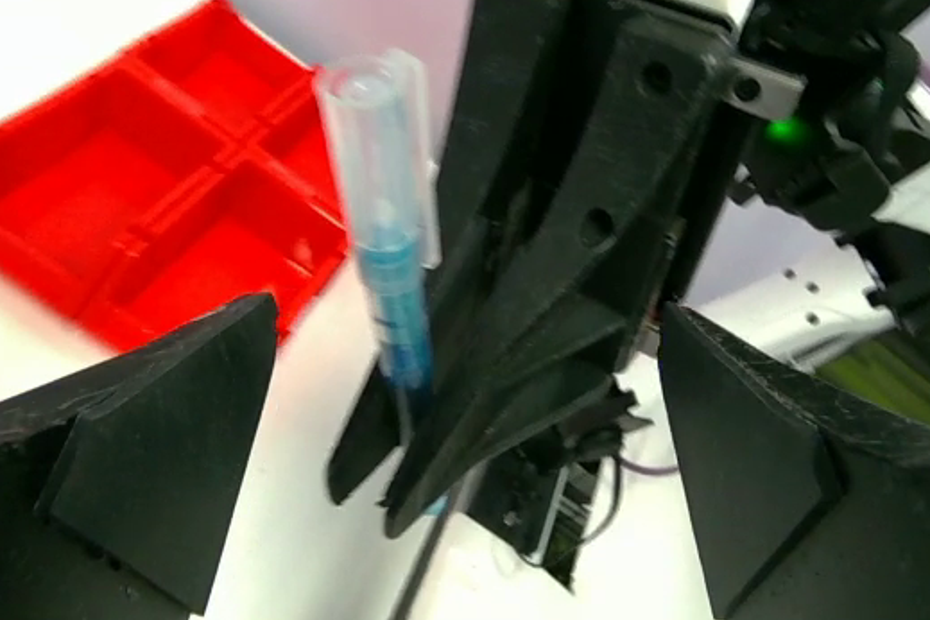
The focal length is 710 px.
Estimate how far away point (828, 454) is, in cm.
7.5
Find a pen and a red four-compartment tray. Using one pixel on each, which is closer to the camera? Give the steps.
Pen: pixel (373, 97), depth ~ 9.4 cm
Red four-compartment tray: pixel (190, 223), depth ~ 54.3 cm
Compare the depths: 9.4 < 54.3
Closer to the camera: pen
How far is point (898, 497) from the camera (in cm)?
6.2
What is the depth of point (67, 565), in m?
0.077
